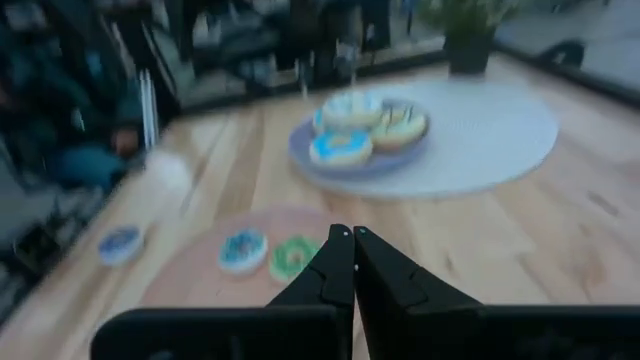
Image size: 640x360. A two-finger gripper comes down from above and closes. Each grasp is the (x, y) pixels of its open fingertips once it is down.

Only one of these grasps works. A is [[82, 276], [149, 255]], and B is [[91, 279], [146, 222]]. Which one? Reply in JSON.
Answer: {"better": "B", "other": "slips"}

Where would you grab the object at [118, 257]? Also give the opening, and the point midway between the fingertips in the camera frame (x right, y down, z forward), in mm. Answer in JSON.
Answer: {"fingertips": [[93, 267], [152, 230]], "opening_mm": 69, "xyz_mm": [-227, 75, 373]}

